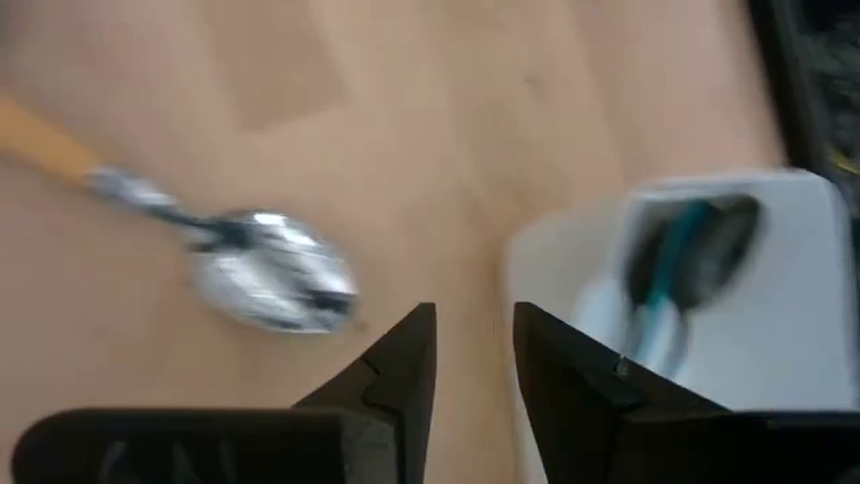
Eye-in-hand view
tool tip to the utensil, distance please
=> 0.083 m
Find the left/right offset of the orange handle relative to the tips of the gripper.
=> 0.136 m to the left
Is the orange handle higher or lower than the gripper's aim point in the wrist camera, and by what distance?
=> 0.039 m up
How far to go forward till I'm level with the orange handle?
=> 0.042 m
